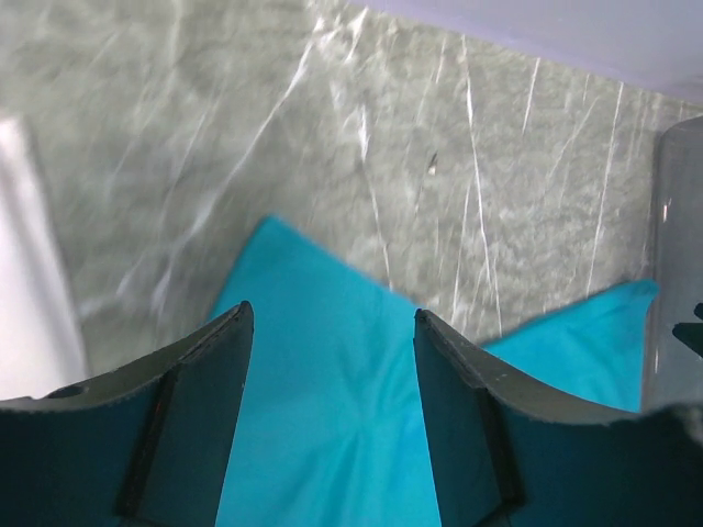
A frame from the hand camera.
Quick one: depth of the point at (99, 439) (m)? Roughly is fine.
0.06 meters
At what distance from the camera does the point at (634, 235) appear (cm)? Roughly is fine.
48 centimeters
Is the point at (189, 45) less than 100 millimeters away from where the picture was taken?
no
